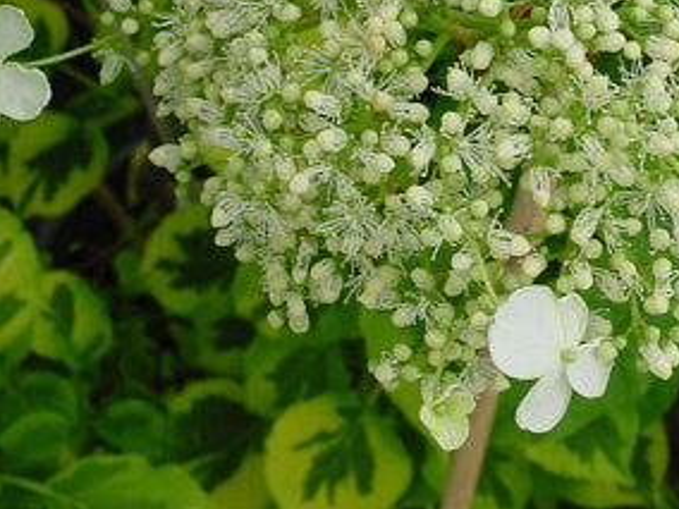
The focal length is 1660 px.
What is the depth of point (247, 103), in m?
0.346
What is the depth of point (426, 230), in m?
0.326
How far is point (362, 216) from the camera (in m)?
0.338
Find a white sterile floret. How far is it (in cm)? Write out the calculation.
Position in the image: (546, 352)
Endpoints: (527, 287), (560, 419)
Span in the image = √((560 - 527)² + (419 - 287)²) = 136 px
Physical span ≈ 2.6 cm
Distance from the camera = focal length × physical span / span in the image = 1660 × 2.6 / 136 = 31.7 cm
